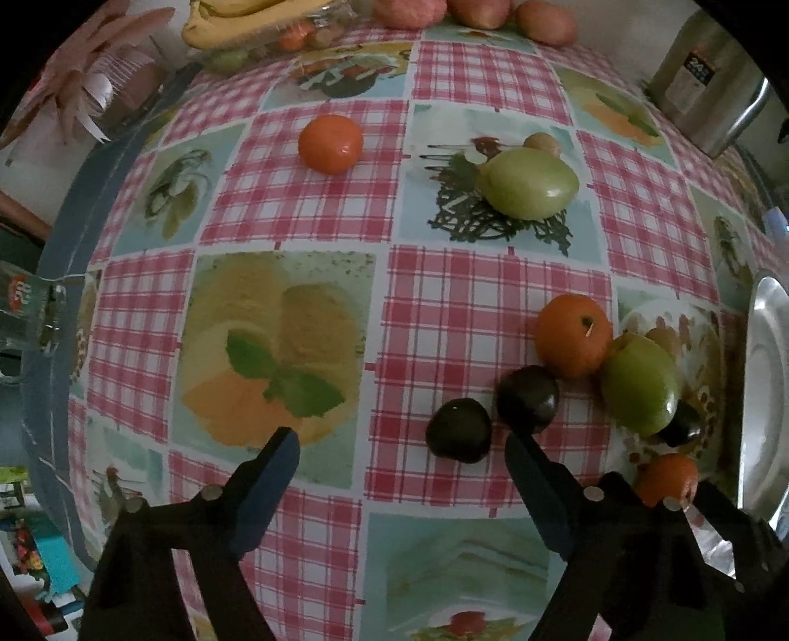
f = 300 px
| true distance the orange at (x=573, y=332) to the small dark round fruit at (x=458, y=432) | 6.0 cm |
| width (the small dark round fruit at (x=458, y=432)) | 2.6 cm |
